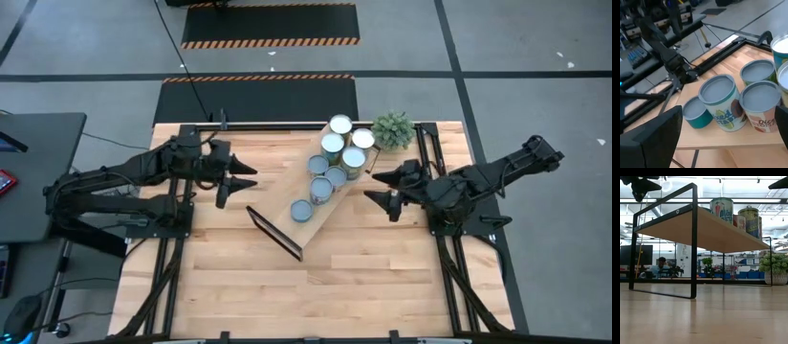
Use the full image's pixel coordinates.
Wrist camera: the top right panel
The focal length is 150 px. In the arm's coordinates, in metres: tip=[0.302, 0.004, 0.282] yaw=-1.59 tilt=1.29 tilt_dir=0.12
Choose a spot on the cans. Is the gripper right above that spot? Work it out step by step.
Cans: pixel (718, 103)
Where the gripper would land: (754, 151)
Error right in the image ≈ -0.042 m
Error up in the image ≈ 0.089 m
Image right, in the arm's axes = (cos(yaw), sin(yaw)) = (cos(-1.59), sin(-1.59)) = (-0.019, -1.000)
Image up, in the arm's axes = (-sin(yaw), cos(yaw)) = (1.000, -0.019)
Move = error right · image right + error up · image up = -0.042 · (-0.019, -1.000) + 0.089 · (1.000, -0.019) = (0.090, 0.040) m
New position = tip + move = (0.302, 0.004) + (0.090, 0.040) = (0.392, 0.044) m
Length of the move = √(0.090² + 0.040²) = 0.098 m
Lined up (within 0.02 m)? 0.098 ≥ 0.02, so no
